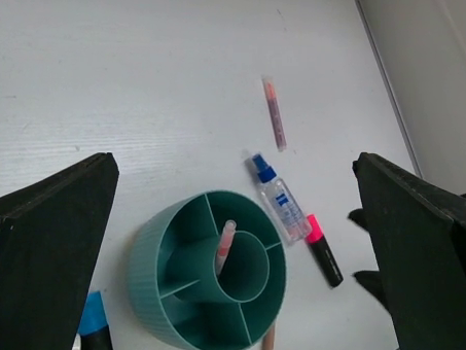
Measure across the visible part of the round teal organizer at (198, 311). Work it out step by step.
Physical size ≈ 15.8 cm
Edge pixels: (129, 272), (285, 272)
Size in the image = 285 − 129 = 156 px
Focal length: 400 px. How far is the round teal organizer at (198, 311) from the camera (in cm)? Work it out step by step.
Distance from the camera = focal length × physical size ÷ size in the image = 400 × 15.8 ÷ 156 = 40.5 cm
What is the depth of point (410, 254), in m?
0.102
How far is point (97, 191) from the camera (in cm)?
13.2
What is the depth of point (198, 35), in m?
0.586
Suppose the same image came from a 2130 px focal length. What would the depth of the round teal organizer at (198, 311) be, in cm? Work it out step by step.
Distance from the camera = focal length × physical size ÷ size in the image = 2130 × 15.8 ÷ 156 = 215.7 cm
